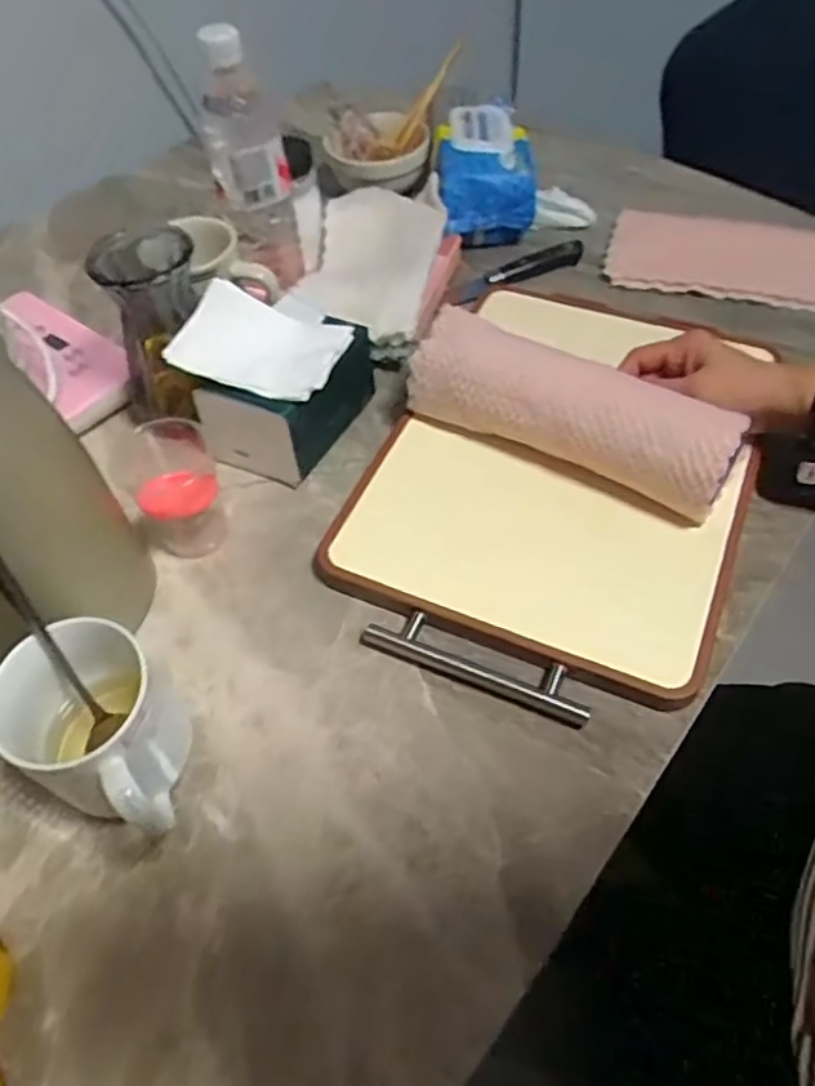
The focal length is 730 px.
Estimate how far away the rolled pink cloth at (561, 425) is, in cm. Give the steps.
Edges: (414, 352), (728, 473)
Real size ≈ 24.5 cm
Size in pixels = sqrt((728 - 414)^2 + (473 - 352)^2) = 337 px
Depth = focal length * real size / size in pixels = 730 * 24.5 / 337 = 53.1 cm
